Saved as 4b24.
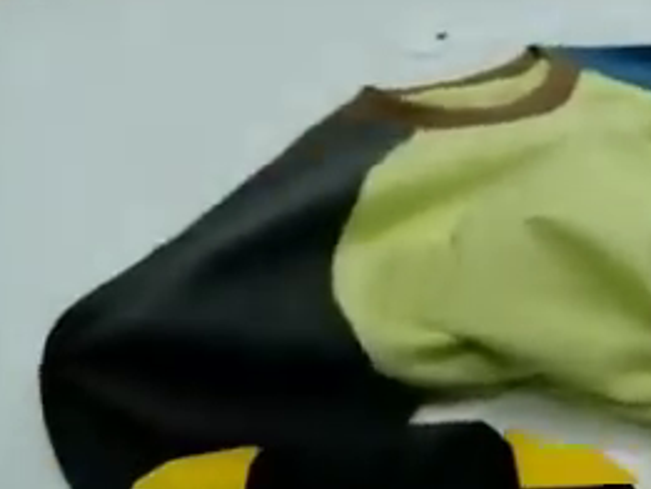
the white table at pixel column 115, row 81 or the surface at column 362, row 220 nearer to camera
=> surface at column 362, row 220
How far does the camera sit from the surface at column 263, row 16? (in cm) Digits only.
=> 39.8
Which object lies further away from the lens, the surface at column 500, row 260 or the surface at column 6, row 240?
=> surface at column 6, row 240
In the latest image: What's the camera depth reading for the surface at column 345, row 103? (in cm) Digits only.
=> 27.1
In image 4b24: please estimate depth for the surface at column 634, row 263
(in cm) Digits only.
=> 12.5
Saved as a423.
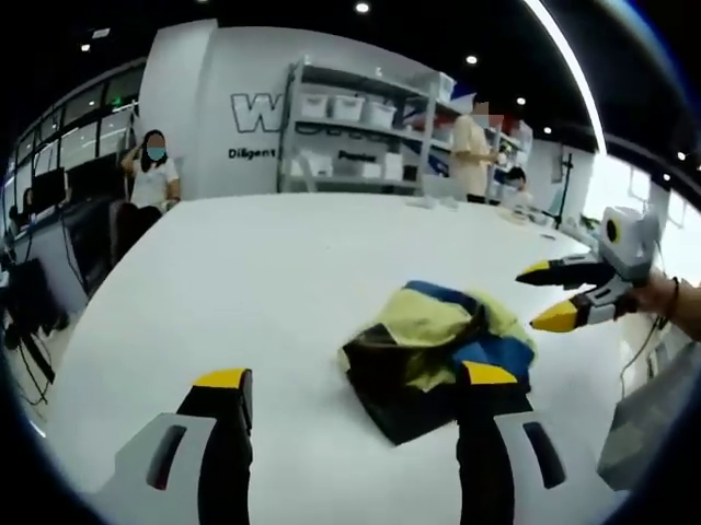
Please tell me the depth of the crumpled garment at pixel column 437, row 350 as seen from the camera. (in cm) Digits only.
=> 18.5
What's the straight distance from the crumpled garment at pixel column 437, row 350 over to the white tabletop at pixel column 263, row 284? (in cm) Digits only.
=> 25.3
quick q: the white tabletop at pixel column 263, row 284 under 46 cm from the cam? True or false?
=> true
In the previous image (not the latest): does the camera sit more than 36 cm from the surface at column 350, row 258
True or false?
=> false
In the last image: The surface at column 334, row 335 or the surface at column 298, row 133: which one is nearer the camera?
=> surface at column 334, row 335
